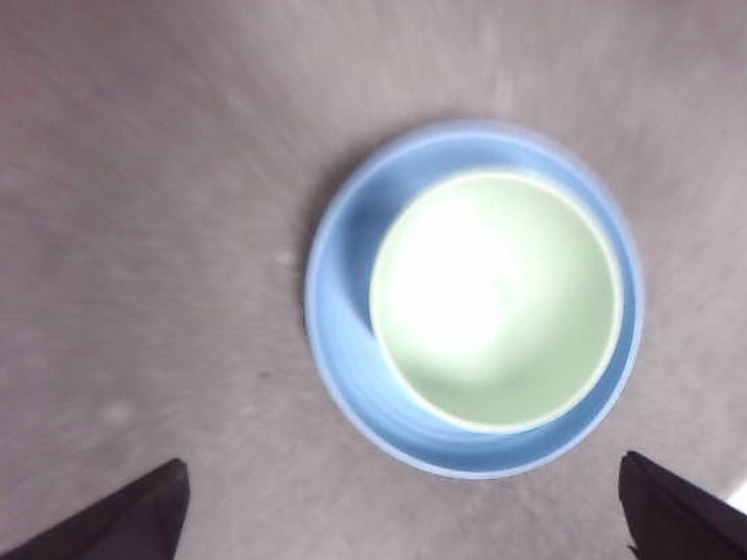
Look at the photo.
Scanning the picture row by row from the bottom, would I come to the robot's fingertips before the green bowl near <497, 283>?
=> Yes.
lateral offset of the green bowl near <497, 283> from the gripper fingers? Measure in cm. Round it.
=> 5 centimetres right, roughly.
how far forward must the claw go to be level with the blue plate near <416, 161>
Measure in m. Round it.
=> 0.27 metres more.
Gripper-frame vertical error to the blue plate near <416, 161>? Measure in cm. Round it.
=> Move the gripper 4 centimetres up.
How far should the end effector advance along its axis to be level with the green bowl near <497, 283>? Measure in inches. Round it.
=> Something like 10 inches.
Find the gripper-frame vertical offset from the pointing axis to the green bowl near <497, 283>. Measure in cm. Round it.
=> It's 4 centimetres down in the gripper's frame.
